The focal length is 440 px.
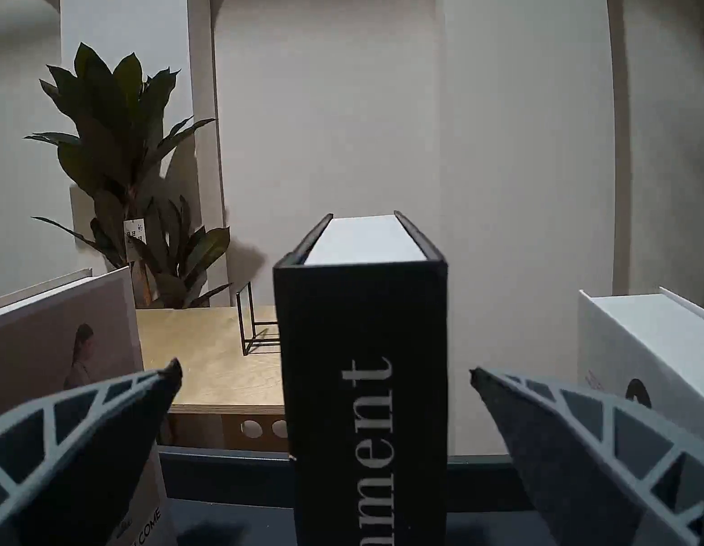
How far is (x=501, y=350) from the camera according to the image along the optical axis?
1440mm

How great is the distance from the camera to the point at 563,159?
1.306m

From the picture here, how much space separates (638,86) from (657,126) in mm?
159

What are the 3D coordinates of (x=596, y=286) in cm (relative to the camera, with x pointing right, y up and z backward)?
(78.8, -4.6, -137.1)

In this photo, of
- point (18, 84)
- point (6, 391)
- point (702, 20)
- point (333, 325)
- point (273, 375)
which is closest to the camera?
point (333, 325)

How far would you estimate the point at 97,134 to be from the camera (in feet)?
3.687

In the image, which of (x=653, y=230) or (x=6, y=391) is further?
(x=653, y=230)

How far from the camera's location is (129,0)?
1.305 meters

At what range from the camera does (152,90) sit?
46.22 inches

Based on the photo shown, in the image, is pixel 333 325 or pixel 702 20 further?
pixel 702 20

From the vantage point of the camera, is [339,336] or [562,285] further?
[562,285]

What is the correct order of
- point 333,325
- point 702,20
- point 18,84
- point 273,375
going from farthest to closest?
point 18,84 → point 702,20 → point 273,375 → point 333,325

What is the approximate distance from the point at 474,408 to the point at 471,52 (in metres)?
1.148

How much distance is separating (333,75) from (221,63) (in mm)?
419

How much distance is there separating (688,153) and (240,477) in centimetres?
179.1

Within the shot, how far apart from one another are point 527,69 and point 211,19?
1111 mm

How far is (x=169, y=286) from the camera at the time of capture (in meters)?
1.346

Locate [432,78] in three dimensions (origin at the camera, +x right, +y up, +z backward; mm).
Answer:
(283, 669, -1463)

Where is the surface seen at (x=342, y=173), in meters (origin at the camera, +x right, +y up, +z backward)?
(-0.031, 0.354, -1.556)

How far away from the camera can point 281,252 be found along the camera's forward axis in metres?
1.632

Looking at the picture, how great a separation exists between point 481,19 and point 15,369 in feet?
4.743

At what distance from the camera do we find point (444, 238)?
1.554 meters

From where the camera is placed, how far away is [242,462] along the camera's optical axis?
1.276ft
